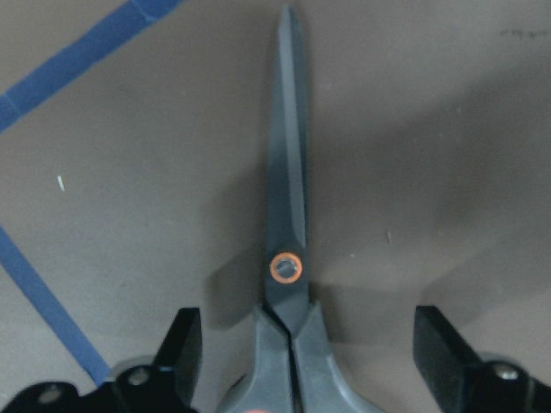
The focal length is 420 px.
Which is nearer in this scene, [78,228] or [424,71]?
[424,71]

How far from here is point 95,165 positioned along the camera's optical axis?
0.151m

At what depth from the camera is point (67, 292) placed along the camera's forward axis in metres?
0.164

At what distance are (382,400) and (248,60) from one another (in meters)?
0.138

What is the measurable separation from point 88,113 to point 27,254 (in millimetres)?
61

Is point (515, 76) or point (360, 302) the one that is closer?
point (515, 76)

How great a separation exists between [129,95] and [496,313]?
0.154 metres

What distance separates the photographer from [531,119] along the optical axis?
0.137 meters

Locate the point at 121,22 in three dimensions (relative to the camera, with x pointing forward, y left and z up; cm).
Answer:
(14.0, 5.2, 6.2)

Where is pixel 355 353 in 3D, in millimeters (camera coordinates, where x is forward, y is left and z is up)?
(160, -31, -56)

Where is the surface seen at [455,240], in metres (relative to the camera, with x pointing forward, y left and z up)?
(0.148, -0.064, -0.012)

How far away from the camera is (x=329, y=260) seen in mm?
153

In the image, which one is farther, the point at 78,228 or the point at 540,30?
the point at 78,228

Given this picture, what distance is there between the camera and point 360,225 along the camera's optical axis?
149mm

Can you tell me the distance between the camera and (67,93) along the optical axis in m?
0.146

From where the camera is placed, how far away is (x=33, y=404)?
0.091 meters

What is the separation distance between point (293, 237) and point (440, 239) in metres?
0.052

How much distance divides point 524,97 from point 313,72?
69 millimetres

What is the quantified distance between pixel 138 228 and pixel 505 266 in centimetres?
13.4

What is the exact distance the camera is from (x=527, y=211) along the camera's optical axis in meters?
0.144

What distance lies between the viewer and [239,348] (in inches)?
6.44
